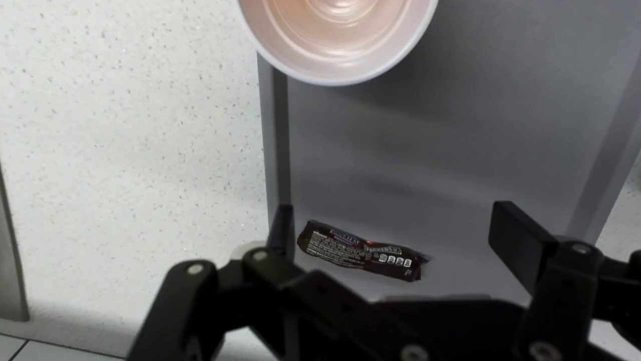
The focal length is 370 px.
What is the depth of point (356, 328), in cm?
7.7
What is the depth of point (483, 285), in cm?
39.0
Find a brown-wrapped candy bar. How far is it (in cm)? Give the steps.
Pixel: (360, 253)
Edge pixels: (358, 268), (366, 240)
Size in the image = √((366 − 358)² + (268 − 240)²) = 29 px
True size ≈ 2.9 cm
Depth = focal length × true size ÷ size in the image = 370 × 2.9 ÷ 29 = 37.0 cm
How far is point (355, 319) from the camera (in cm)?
8.0
